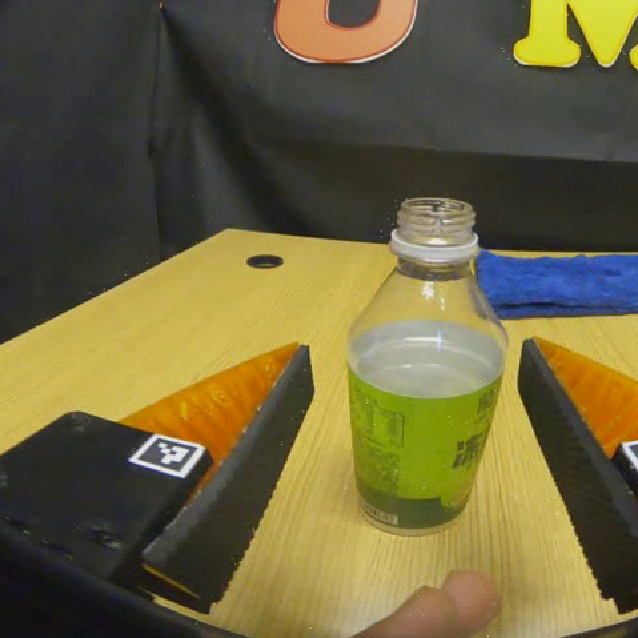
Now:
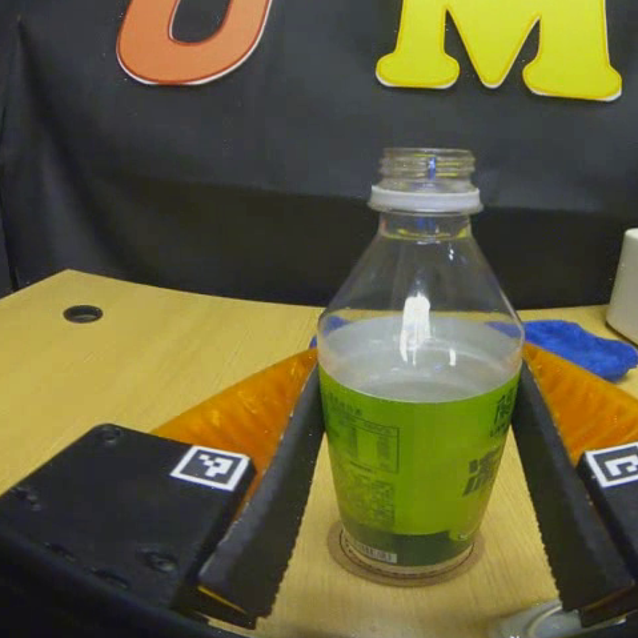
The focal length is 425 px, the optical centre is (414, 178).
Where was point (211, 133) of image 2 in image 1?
[376, 103]
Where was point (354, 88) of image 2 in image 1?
[495, 66]
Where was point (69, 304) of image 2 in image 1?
[250, 254]
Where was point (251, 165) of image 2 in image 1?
[414, 129]
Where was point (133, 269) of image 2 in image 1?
[298, 223]
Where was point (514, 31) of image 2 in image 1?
[621, 21]
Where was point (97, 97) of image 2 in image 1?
[260, 74]
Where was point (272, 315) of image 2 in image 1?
hidden
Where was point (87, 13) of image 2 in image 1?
[235, 1]
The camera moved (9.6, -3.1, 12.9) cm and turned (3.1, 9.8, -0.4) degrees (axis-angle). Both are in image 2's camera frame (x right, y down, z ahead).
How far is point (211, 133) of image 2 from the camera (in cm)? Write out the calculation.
In image 1: (376, 103)
Lens distortion: too large to triangulate
Depth ≈ 50.8 cm
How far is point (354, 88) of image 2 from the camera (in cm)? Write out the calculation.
In image 1: (495, 66)
Lens distortion: too large to triangulate
Depth ≈ 51.5 cm
